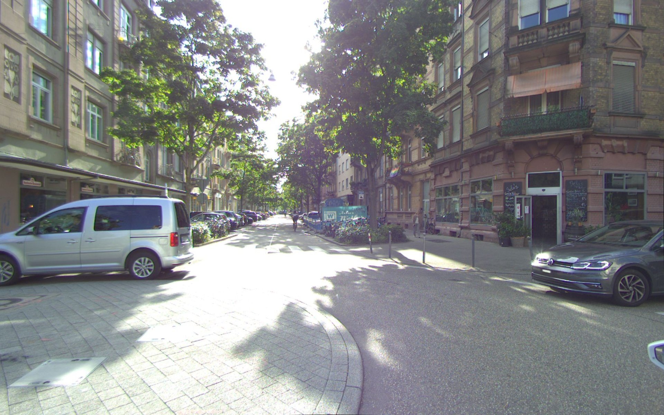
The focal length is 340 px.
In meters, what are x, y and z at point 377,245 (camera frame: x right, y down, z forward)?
(1.95, 1.54, 15.48)

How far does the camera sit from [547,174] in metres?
14.6

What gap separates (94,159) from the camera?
18382 millimetres

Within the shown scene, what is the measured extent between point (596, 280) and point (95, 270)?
10522 mm

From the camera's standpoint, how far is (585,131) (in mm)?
13341

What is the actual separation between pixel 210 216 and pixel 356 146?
968 centimetres

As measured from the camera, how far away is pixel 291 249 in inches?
527

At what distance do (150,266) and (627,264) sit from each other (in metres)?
9.14

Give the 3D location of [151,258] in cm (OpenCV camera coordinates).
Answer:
(-398, 100, 740)

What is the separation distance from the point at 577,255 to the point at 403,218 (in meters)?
21.7

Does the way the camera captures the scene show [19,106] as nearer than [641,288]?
No

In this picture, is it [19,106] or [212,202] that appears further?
[212,202]

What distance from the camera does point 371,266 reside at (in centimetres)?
952

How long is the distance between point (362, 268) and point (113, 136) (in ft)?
61.3

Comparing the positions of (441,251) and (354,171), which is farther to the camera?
(354,171)

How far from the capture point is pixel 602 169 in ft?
45.3

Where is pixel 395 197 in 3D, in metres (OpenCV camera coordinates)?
(5.39, -1.05, 30.05)

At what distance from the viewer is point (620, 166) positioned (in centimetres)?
1394

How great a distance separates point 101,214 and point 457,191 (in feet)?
56.2

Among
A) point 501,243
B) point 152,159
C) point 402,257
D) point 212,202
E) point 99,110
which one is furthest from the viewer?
point 212,202

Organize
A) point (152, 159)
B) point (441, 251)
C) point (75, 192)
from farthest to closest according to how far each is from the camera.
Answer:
1. point (152, 159)
2. point (75, 192)
3. point (441, 251)

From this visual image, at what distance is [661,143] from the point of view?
566 inches

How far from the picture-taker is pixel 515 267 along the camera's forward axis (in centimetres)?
957
